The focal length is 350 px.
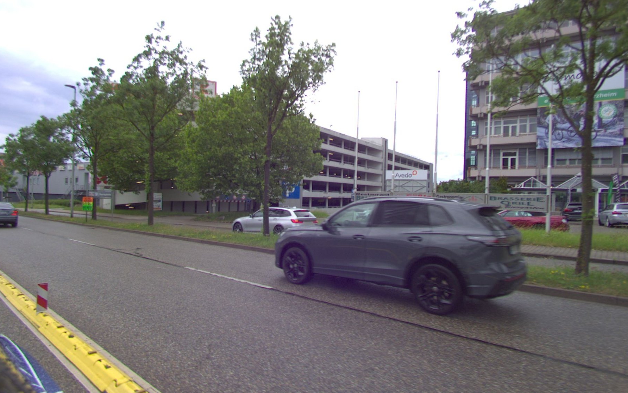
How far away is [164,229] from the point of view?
17459 millimetres

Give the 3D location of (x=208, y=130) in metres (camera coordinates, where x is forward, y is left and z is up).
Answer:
(27.45, 8.50, 5.10)

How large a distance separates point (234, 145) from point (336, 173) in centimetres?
5200

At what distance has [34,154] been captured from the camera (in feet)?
98.0

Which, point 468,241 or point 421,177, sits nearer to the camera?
point 468,241

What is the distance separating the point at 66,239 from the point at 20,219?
24.7ft

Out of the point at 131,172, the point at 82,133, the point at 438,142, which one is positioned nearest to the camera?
the point at 438,142

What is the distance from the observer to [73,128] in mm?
22342

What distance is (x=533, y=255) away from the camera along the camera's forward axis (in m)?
4.14

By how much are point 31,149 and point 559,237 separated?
125 ft

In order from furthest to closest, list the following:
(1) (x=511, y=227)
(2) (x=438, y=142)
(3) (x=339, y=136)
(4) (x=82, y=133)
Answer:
(3) (x=339, y=136) > (4) (x=82, y=133) > (2) (x=438, y=142) > (1) (x=511, y=227)

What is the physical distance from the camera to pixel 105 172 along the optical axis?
119 ft

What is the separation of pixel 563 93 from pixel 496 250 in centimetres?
555

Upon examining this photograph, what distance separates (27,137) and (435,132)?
34.5 meters

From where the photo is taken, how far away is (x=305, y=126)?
29.4 metres

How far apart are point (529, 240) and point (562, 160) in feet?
163

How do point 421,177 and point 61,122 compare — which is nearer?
point 61,122

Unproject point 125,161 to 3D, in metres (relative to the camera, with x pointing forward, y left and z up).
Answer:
(33.03, 18.30, 3.29)

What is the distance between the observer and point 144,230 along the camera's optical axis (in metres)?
17.3

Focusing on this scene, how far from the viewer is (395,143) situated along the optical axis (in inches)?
729

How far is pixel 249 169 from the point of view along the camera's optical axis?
2577 cm

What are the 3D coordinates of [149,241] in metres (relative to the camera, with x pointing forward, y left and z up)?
(13.90, 6.69, -1.78)
